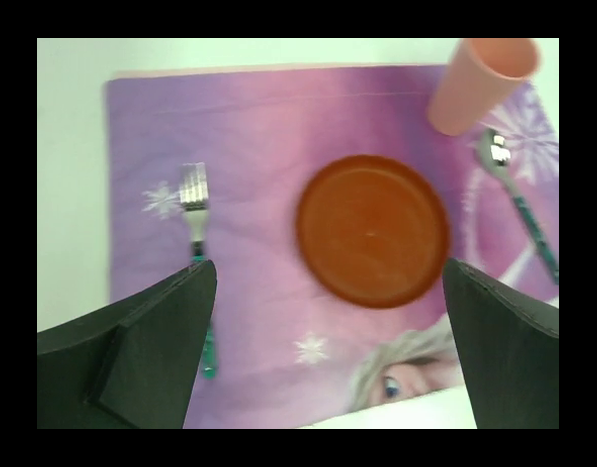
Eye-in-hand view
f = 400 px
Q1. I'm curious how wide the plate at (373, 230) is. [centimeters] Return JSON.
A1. {"answer_cm": 17.6}

